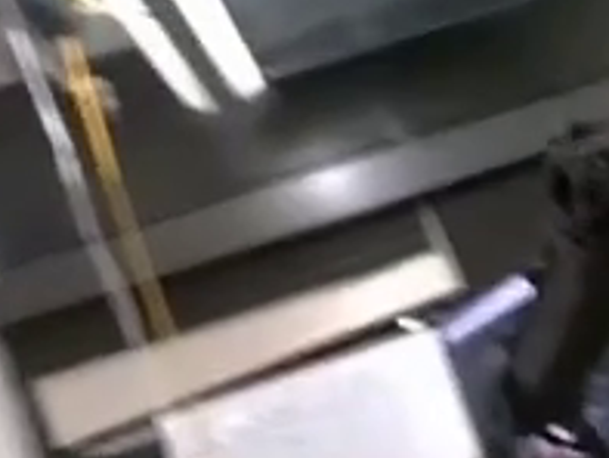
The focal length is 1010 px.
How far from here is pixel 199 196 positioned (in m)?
3.683

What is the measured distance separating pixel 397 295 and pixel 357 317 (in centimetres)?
15.8

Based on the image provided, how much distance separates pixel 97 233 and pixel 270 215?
0.597 m

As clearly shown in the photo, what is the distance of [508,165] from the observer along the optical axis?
3.519 m

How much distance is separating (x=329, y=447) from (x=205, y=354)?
0.531m

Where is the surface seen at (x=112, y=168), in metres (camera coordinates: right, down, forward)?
(-0.638, -0.196, 3.755)

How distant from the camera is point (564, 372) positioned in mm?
495

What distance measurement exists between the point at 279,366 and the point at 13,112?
1.281m

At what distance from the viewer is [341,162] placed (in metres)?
3.630

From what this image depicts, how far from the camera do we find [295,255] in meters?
3.598

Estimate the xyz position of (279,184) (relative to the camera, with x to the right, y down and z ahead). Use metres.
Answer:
(-0.067, -0.149, 3.645)

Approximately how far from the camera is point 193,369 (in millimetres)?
3573

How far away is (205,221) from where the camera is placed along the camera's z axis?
11.960 feet

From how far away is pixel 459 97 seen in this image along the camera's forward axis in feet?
11.907

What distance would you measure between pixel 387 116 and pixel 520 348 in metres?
3.170

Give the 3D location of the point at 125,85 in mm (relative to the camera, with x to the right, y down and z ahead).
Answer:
(-597, -489, 3809)

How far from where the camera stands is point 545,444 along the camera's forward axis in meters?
0.550
